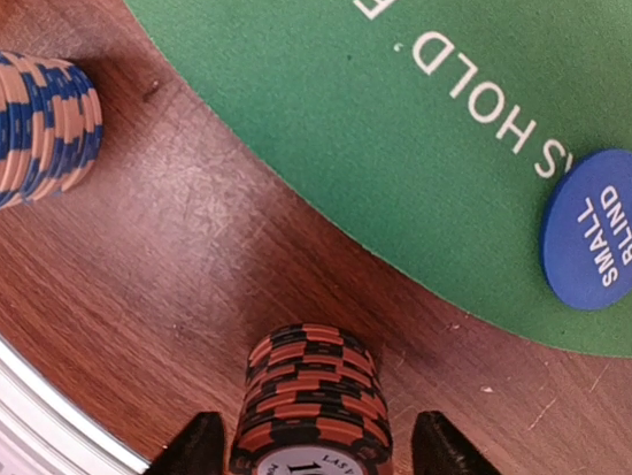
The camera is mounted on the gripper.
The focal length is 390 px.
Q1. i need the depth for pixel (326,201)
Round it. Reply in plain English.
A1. In camera coordinates, pixel (326,201) has a depth of 10 centimetres.

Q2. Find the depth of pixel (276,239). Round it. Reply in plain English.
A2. Pixel (276,239) is at a depth of 10 centimetres.

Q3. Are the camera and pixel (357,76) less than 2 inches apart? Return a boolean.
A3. False

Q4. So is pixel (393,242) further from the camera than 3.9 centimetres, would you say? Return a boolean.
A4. True

